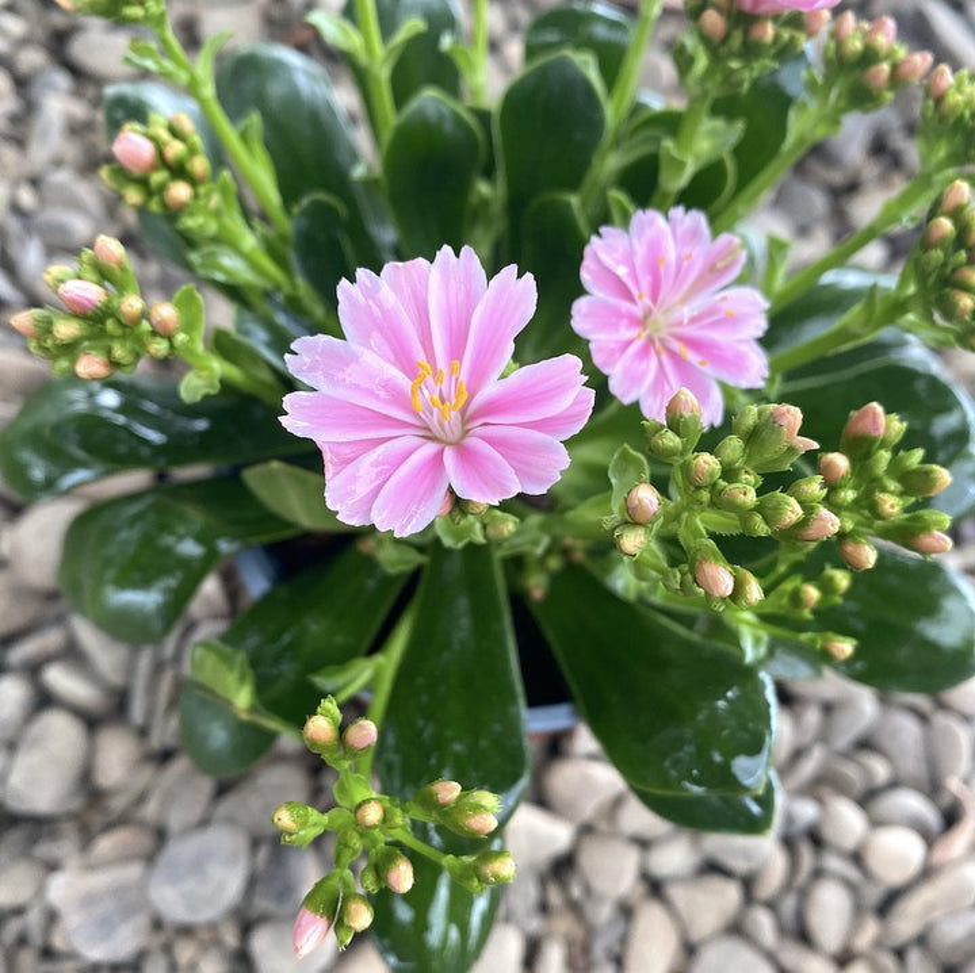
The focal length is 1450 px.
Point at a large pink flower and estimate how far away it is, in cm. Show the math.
Position in the image: (431, 393)
Edges: (287, 428), (577, 360)
Size in pixels = √((577 − 287)² + (428 − 360)²) = 298 px
Physical size ≈ 3.8 cm
Depth = focal length × physical size / size in pixels = 1450 × 3.8 / 298 = 18.5 cm
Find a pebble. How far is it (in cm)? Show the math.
Position in the image: (103, 910)
Edges: (56, 872), (144, 947)
Size in pixels = √((144 − 56)² + (947 − 872)²) = 116 px
Physical size ≈ 2.2 cm
Depth = focal length × physical size / size in pixels = 1450 × 2.2 / 116 = 27.5 cm
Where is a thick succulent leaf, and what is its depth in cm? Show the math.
Position in the image: (658, 693)
Edges: (547, 596), (764, 785)
Size in pixels = √((764 − 547)² + (785 − 596)²) = 288 px
Physical size ≈ 4.6 cm
Depth = focal length × physical size / size in pixels = 1450 × 4.6 / 288 = 23.2 cm
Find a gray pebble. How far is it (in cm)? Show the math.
Position in the image: (201, 874)
Edges: (159, 915), (245, 832)
Size in pixels = √((245 − 159)² + (915 − 832)²) = 120 px
Physical size ≈ 2.3 cm
Depth = focal length × physical size / size in pixels = 1450 × 2.3 / 120 = 27.8 cm
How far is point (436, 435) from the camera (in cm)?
18.9
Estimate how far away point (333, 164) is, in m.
0.280
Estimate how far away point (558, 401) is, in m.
0.177
